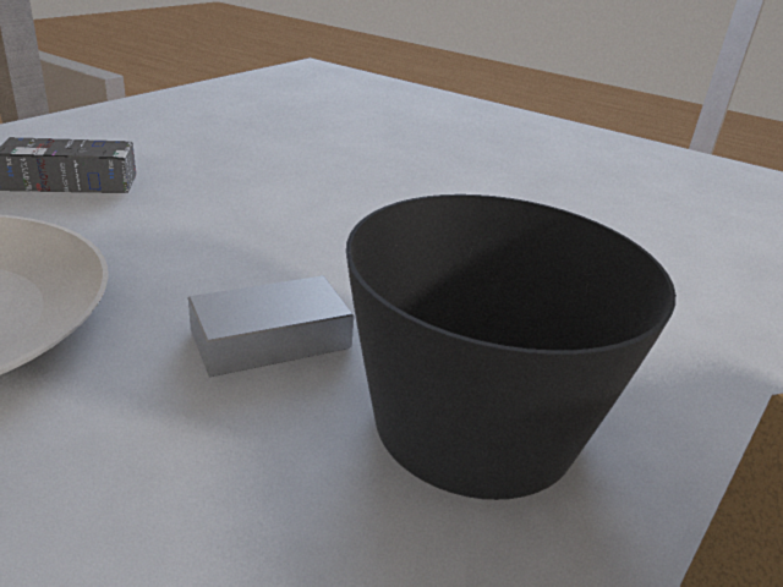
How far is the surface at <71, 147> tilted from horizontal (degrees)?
0
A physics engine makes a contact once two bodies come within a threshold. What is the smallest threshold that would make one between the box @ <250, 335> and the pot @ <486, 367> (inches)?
0.9
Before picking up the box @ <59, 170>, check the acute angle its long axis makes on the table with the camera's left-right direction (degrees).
9
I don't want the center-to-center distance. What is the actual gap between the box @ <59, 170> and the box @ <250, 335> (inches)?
6.8
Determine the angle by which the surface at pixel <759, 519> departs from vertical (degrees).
0
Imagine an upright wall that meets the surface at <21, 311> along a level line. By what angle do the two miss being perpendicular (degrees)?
0
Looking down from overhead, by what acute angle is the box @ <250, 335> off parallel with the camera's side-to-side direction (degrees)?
26
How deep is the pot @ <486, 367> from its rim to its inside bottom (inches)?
2.8
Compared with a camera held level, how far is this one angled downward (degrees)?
31
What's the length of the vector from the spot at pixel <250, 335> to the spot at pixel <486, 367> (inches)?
5.0
